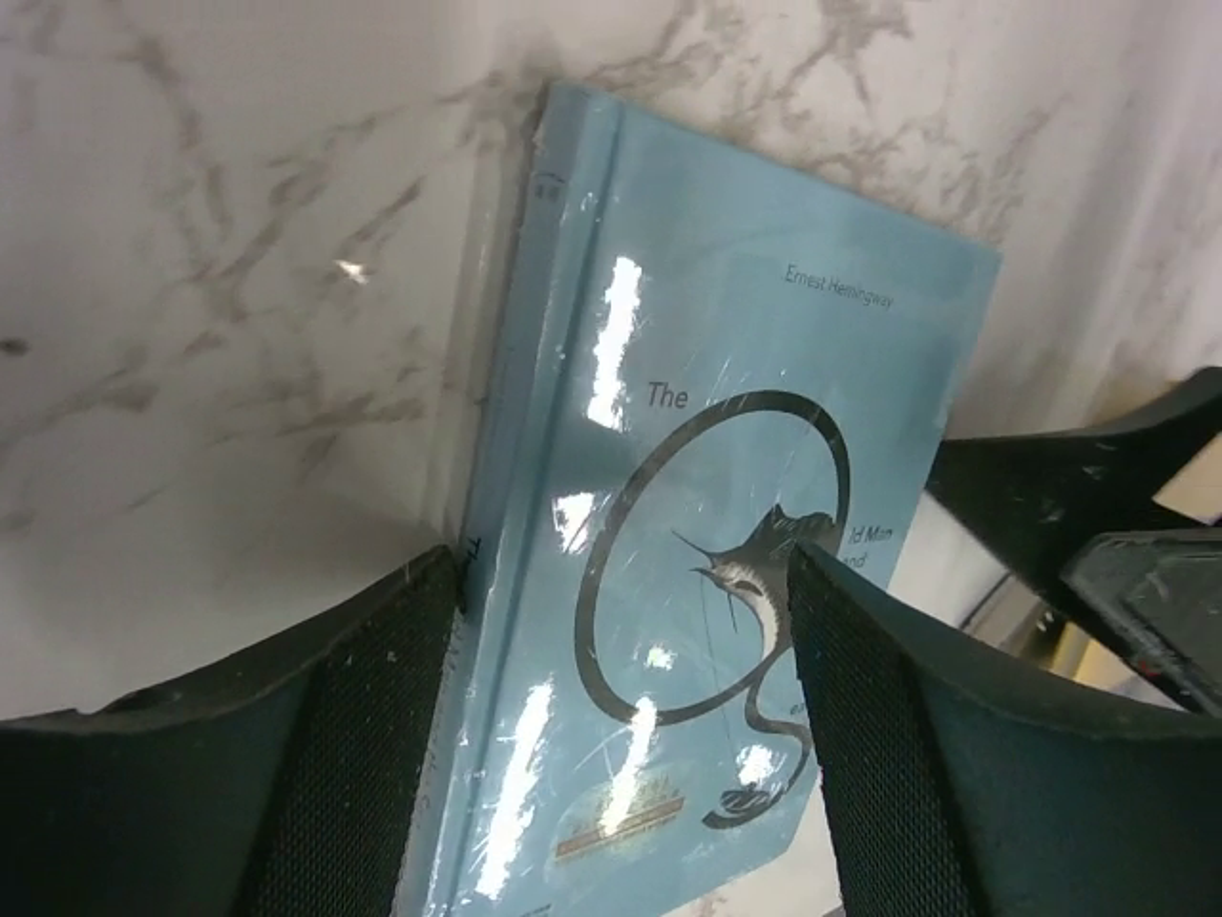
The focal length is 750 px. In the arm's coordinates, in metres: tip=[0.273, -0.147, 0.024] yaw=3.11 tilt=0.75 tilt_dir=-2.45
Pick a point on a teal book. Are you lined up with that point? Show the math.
Teal book: pixel (736, 348)
Where the gripper would land if lowered straight down: (595, 541)
Error right in the picture: about 0.036 m
Error up in the picture: about 0.035 m
Picture right, in the arm's axes = (cos(yaw), sin(yaw)) = (cos(3.11), sin(3.11)) = (-1.000, 0.032)
Picture up, in the arm's axes = (-sin(yaw), cos(yaw)) = (-0.032, -1.000)
Move = error right * picture right + error up * picture up = 0.036 * (-1.000, 0.032) + 0.035 * (-0.032, -1.000) = (-0.037, -0.034) m
Target = tip + move = (0.273, -0.147) + (-0.037, -0.034) = (0.236, -0.181) m
Distance to move = sqrt((-0.037)^2 + (-0.034)^2) = 0.050 m
Lined up (within 0.02 m)? 0.050 >= 0.02, so no
